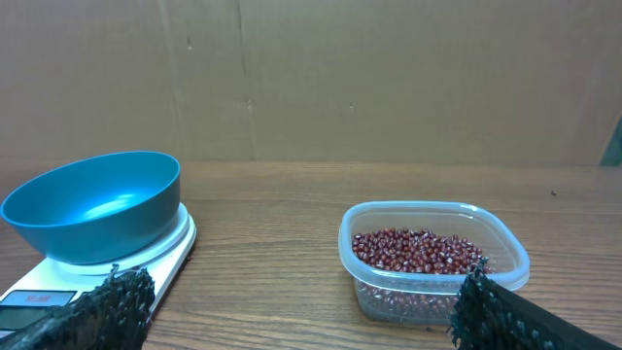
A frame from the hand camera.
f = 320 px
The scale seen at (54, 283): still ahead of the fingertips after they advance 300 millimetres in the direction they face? No
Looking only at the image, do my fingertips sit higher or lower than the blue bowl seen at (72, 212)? Lower
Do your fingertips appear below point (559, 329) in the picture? No
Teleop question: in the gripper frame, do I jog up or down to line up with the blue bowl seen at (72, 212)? Down
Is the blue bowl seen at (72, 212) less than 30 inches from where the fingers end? Yes
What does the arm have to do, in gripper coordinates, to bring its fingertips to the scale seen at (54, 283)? Left by 258 millimetres, down by 162 millimetres and forward by 169 millimetres
